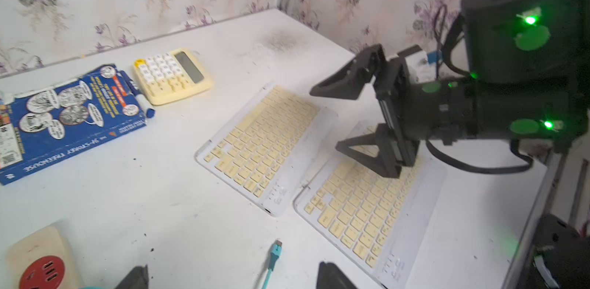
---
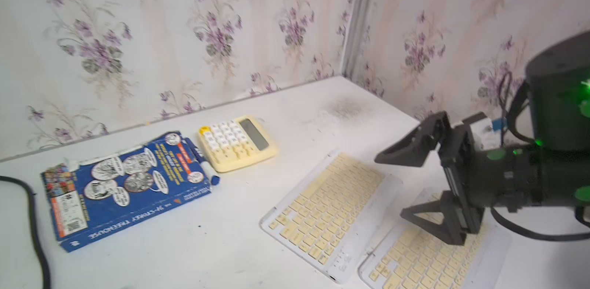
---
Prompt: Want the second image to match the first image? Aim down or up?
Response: down

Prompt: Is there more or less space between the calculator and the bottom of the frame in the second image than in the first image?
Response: less

